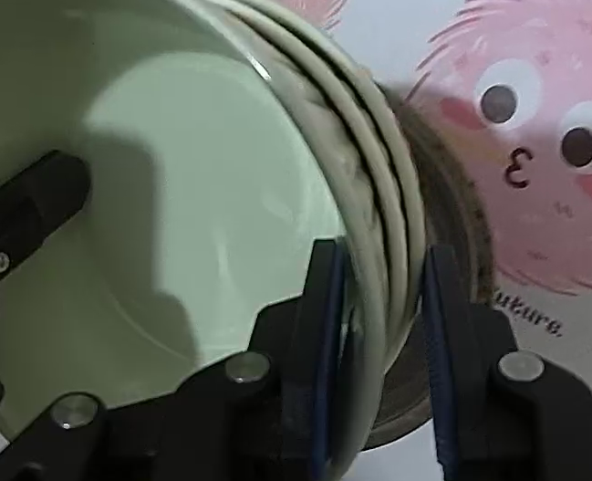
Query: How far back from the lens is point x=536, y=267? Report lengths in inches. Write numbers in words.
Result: ten inches
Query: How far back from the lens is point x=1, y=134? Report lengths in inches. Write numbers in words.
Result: six inches
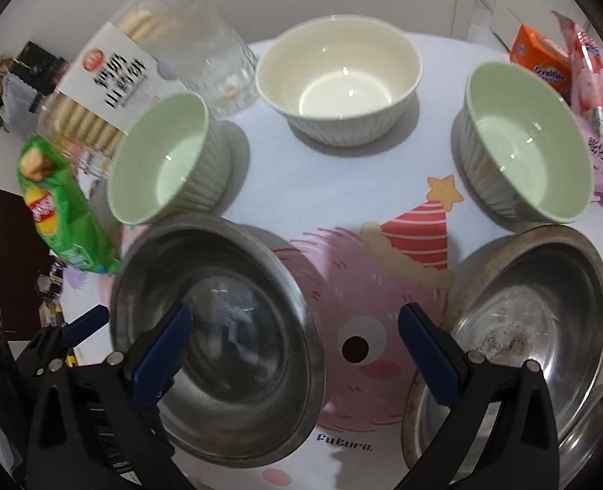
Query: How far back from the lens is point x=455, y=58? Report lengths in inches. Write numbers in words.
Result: six inches
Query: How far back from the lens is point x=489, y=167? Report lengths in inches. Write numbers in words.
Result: four inches
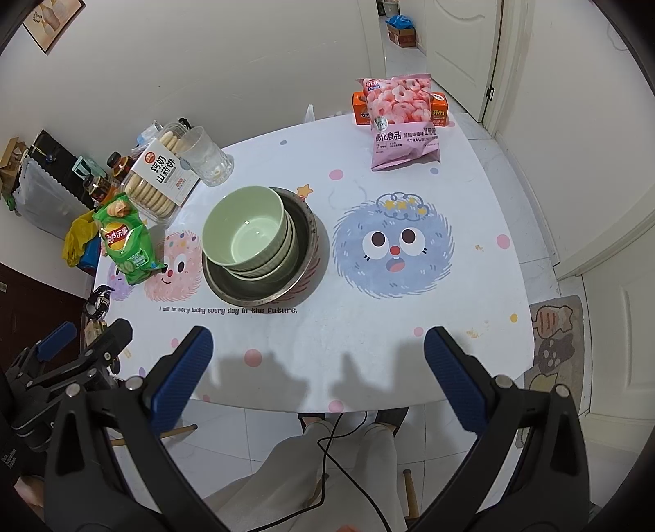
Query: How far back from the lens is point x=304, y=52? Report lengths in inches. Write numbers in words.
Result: thirty inches
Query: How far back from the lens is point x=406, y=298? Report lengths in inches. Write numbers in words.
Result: twelve inches
